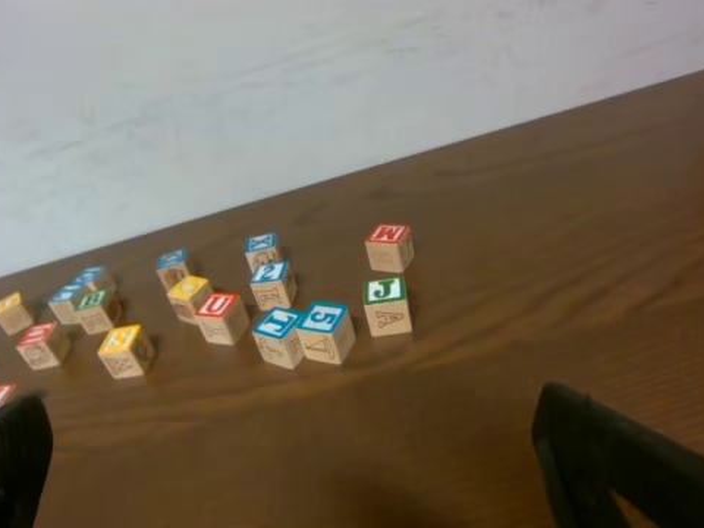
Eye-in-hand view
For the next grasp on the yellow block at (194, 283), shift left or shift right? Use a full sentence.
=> To line up with the yellow block at (194, 283), the gripper must shift left.
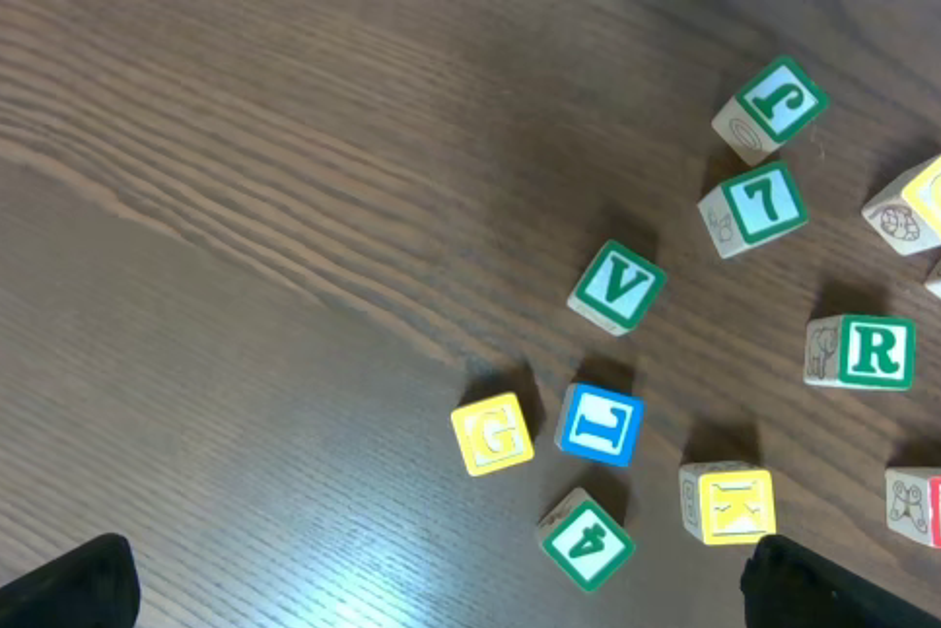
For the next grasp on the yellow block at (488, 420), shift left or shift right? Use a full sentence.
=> To line up with the yellow block at (488, 420), the gripper must shift right.
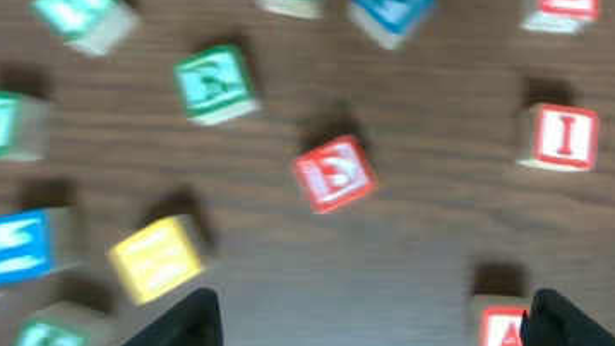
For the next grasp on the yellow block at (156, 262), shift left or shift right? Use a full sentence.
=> To line up with the yellow block at (156, 262), the gripper must shift left.
